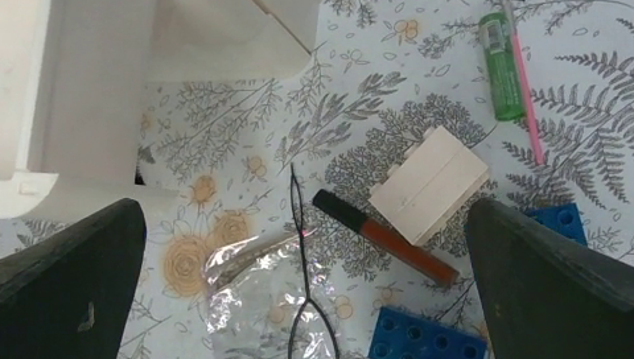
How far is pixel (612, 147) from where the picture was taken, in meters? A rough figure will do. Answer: 0.34 m or so.
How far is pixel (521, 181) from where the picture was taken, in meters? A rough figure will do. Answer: 0.36 m or so.
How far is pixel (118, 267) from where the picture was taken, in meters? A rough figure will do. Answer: 0.13 m or so.
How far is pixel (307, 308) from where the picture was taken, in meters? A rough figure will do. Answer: 0.39 m or so.
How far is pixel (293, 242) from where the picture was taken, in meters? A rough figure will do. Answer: 0.40 m or so.
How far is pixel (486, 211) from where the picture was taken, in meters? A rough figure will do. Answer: 0.14 m or so.
